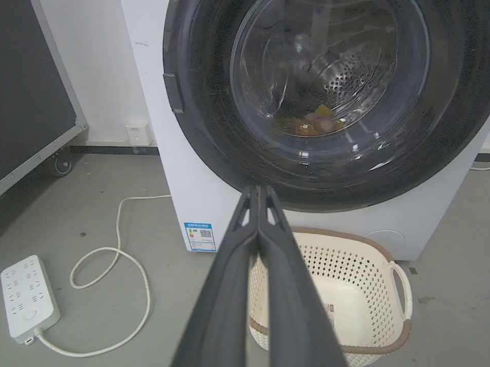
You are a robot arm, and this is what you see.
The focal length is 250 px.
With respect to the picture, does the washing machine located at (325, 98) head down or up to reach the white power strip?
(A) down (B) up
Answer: (A)
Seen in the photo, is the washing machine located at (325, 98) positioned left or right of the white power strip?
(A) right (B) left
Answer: (A)
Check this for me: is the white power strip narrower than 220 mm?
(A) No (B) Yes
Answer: (B)
